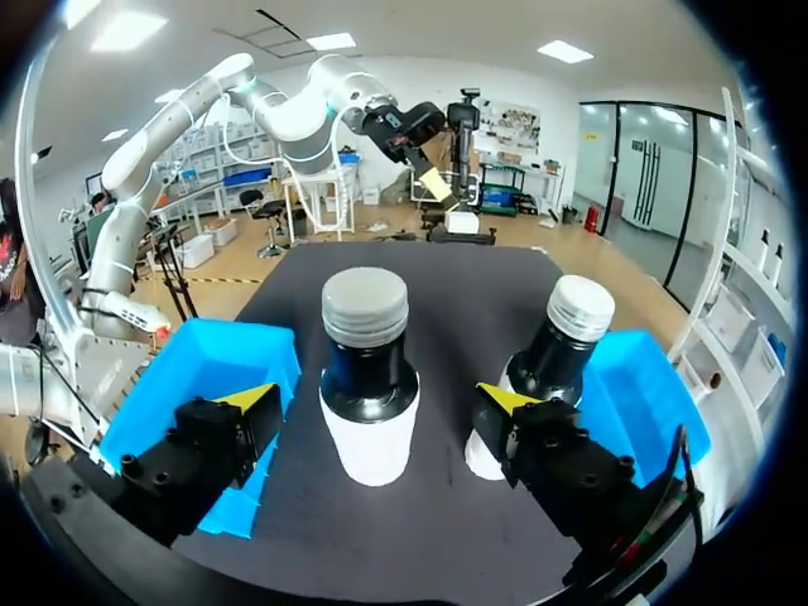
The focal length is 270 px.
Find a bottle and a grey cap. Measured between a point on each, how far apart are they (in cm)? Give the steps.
Bottle: at (369, 384), depth: about 12.7 cm
Grey cap: at (366, 306), depth: about 10.8 cm
Difference across the image: about 4.0 cm
Depth difference = 12.7 - 10.8 = 1.9 cm
Straight-line distance = sqrt(difference across the image^2 + depth difference^2) = sqrt(4.0^2 + 1.9^2) = 4.4 cm
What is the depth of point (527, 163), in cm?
360.6
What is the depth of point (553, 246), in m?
2.632
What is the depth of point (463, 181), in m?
2.232
